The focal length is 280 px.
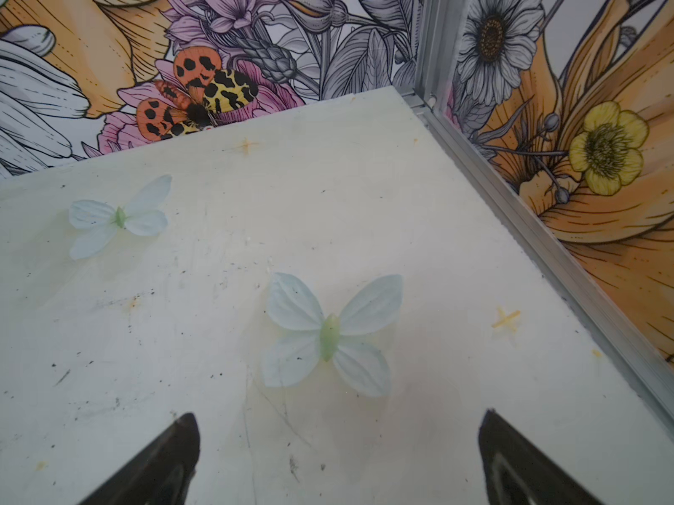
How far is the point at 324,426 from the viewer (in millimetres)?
167

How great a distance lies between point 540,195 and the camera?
284 mm

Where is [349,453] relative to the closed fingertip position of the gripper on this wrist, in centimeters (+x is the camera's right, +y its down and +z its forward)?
(0.7, 5.4, 6.6)

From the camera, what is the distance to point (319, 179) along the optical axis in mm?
286

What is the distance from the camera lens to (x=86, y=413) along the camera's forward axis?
18.1 centimetres

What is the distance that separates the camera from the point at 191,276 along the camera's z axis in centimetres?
23.4

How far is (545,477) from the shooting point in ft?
0.207

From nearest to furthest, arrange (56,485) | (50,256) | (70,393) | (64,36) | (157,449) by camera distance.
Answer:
(157,449), (56,485), (70,393), (50,256), (64,36)

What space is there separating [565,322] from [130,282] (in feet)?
1.089

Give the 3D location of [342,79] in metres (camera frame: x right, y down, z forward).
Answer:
(0.008, -0.221, 0.395)

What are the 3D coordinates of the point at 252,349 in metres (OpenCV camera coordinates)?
(-0.059, 0.063, 0.197)

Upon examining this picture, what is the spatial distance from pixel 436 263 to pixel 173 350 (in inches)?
8.03

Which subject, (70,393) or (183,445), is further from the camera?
(70,393)

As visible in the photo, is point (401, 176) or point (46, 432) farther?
point (401, 176)

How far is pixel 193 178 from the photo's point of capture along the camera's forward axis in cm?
30.1

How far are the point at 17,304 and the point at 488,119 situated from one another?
0.481 m

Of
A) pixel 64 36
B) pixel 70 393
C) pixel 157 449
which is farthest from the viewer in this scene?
pixel 64 36

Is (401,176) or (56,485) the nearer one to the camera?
(56,485)

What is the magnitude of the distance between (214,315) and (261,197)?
11.6 cm

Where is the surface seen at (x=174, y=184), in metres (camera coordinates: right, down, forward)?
(-0.169, -0.066, 0.298)

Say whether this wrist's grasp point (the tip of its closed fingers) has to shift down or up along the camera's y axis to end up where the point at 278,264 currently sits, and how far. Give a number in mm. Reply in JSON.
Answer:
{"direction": "up", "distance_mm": 44}

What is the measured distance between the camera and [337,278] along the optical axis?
0.223 m

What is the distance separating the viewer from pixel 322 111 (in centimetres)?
34.7

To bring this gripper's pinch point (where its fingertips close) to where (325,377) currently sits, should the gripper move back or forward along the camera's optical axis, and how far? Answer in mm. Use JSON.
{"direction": "forward", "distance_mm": 90}

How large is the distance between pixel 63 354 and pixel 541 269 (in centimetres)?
36.4

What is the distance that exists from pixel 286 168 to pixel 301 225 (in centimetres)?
7.6

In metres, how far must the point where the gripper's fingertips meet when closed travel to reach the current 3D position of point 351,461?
0.086
